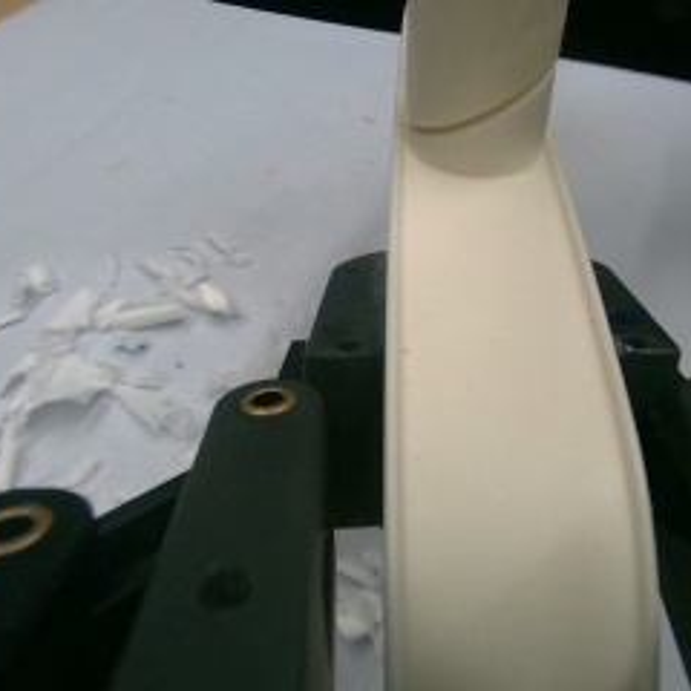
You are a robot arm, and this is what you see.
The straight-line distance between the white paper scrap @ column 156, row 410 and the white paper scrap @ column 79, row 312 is 67 millimeters.
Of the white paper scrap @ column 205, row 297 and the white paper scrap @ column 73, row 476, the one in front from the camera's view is the white paper scrap @ column 73, row 476.
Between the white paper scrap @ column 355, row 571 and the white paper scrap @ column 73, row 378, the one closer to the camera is the white paper scrap @ column 355, row 571.
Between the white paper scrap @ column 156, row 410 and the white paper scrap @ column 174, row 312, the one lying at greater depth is the white paper scrap @ column 174, row 312.
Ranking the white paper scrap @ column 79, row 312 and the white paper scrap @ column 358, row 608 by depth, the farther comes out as the white paper scrap @ column 79, row 312.
